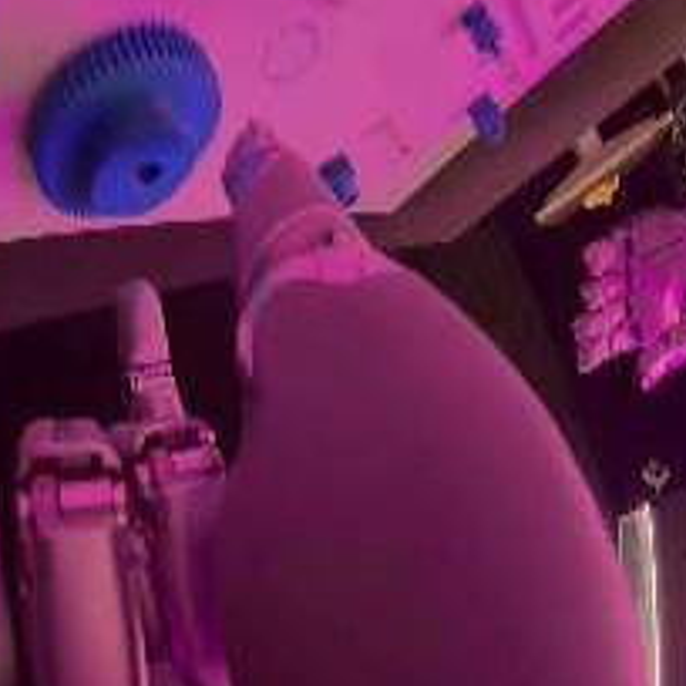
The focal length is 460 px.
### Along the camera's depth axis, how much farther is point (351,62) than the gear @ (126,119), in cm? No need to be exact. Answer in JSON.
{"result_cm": 7}

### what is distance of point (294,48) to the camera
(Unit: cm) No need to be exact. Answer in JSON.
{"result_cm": 15}

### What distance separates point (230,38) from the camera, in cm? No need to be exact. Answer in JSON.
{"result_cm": 13}

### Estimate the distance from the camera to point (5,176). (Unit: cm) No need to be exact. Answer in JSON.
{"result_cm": 11}

